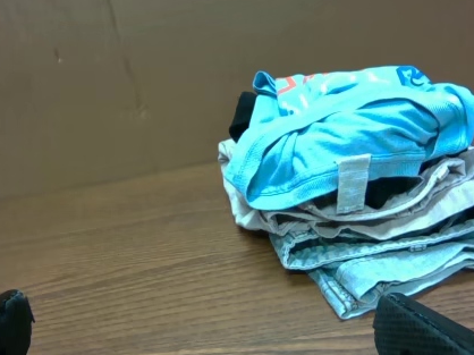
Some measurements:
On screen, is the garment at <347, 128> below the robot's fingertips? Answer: No.
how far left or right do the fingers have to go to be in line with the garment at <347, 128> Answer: 0.119 m right.
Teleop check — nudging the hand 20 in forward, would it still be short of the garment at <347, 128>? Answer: No.
